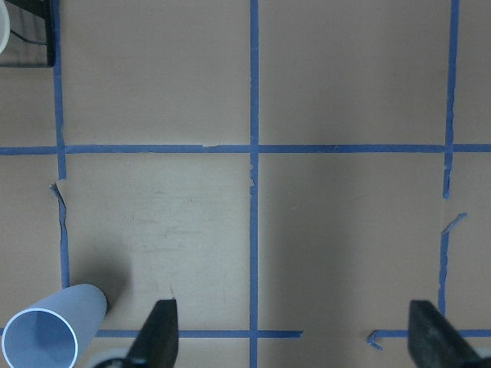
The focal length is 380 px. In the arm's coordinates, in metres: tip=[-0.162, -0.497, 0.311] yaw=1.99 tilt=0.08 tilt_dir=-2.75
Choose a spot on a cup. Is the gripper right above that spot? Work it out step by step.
Cup: pixel (48, 334)
Where the gripper would land: (272, 209)
Error right in the image ≈ -0.265 m
Error up in the image ≈ -0.138 m
Image right, in the arm's axes = (cos(yaw), sin(yaw)) = (cos(1.99), sin(1.99)) = (-0.407, 0.913)
Image up, in the arm's axes = (-sin(yaw), cos(yaw)) = (-0.913, -0.407)
Move = error right * image right + error up * image up = -0.265 * (-0.407, 0.913) + (-0.138) * (-0.913, -0.407) = (0.234, -0.186) m
Goal = tip + move = (-0.162, -0.497) + (0.234, -0.186) = (0.072, -0.683) m
Distance to move = sqrt(0.234^2 + (-0.186)^2) = 0.299 m
Lined up (within 0.02 m)? 0.299 >= 0.02, so no
